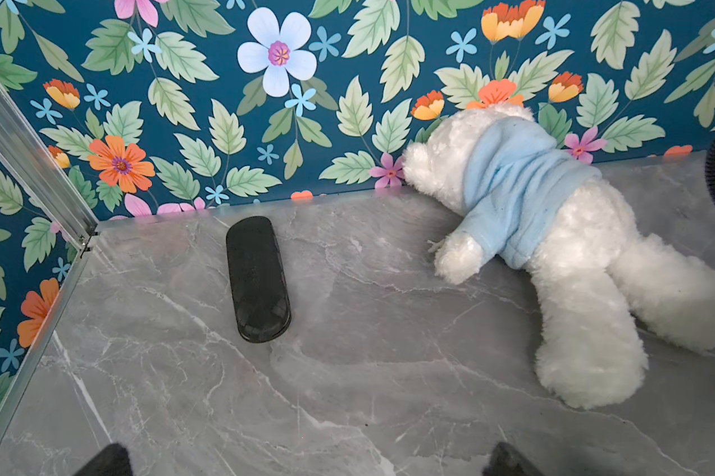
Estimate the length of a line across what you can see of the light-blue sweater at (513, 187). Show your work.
Real size ≈ 11.7 cm
Edges: (472, 237), (554, 139)
Apparent size = √((554 - 472)² + (237 - 139)²) = 128 px
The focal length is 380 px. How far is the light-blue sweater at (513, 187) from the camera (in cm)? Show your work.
Distance = focal length × real size / apparent size = 380 × 11.7 / 128 = 34.7 cm
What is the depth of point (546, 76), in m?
0.426
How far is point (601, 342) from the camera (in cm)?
29.6
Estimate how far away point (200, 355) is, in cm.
40.1
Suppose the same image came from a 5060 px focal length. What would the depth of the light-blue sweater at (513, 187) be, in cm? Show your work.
Distance = focal length × real size / apparent size = 5060 × 11.7 / 128 = 462.5 cm
